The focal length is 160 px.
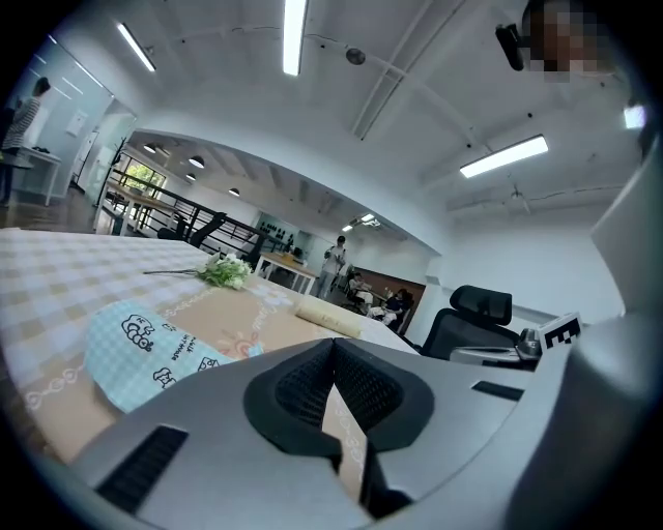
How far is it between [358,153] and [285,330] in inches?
132.47

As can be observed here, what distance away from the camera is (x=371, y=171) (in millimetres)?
2776

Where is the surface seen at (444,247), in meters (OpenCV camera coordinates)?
(2.658, -0.370, 3.176)

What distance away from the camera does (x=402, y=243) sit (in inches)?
188.23

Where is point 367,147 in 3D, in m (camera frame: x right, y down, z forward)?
(0.733, -2.357, 2.699)

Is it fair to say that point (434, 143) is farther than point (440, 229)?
No

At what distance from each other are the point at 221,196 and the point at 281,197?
6.481 feet

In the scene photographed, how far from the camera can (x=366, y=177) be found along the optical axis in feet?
9.07

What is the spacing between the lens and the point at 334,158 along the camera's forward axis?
261.1 centimetres

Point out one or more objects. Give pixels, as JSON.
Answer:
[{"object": "pouch", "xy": [144, 348]}]

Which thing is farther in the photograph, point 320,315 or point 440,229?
point 440,229

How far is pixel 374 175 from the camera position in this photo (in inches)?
110.06

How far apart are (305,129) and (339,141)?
694 mm

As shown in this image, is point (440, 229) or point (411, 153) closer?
point (411, 153)

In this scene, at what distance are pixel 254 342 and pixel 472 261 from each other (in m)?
3.75

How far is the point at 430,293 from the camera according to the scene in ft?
10.78

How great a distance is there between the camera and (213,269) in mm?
410

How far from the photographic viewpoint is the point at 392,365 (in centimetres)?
6.7
